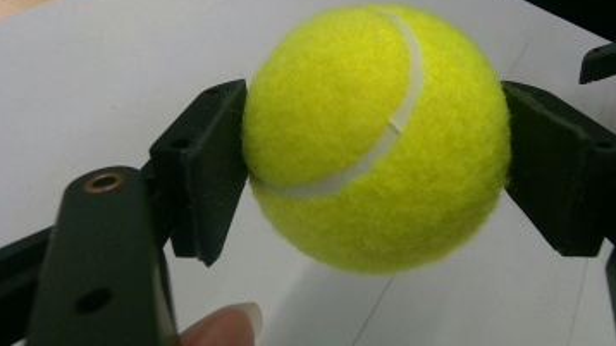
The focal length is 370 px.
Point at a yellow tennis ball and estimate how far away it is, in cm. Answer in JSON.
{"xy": [375, 138], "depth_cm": 7.9}
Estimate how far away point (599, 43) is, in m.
0.366
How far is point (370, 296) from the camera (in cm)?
18.3
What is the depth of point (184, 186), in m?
0.076
